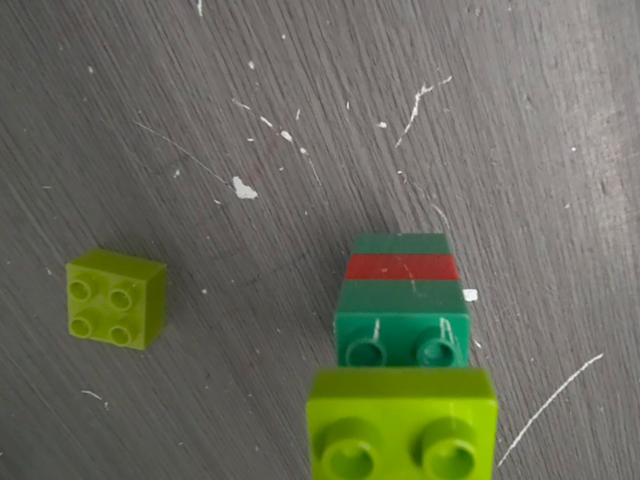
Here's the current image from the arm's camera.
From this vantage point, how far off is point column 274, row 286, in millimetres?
roughly 209 mm
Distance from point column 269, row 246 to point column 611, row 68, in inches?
roughly 6.0 in
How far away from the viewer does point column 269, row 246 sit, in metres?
roughly 0.203 m
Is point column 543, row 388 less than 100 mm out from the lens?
no
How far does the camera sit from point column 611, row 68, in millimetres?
roughly 161 mm
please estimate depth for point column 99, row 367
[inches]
roughly 9.3 in
